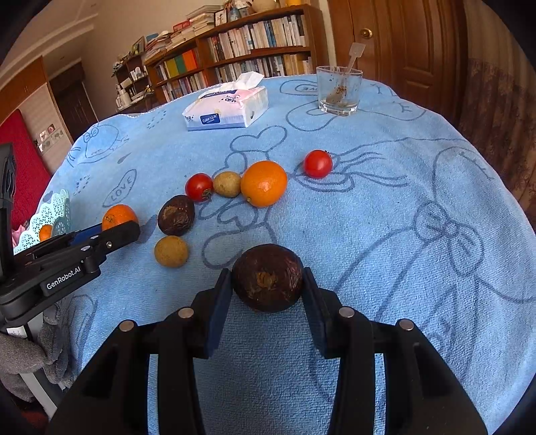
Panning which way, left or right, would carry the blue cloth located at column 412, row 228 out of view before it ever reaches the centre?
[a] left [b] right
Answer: [a]
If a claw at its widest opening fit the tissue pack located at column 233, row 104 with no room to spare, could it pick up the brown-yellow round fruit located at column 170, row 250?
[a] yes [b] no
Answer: [a]
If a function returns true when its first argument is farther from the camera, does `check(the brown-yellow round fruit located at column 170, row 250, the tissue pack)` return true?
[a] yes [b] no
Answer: [b]
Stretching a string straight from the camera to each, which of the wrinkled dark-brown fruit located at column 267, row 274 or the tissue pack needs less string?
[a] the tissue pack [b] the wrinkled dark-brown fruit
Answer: [b]
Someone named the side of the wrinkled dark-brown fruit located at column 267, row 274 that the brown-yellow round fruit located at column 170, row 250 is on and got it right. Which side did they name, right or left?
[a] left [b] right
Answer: [a]
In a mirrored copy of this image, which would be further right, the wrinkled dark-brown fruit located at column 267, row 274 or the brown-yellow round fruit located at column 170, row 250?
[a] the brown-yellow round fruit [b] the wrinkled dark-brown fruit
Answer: [a]
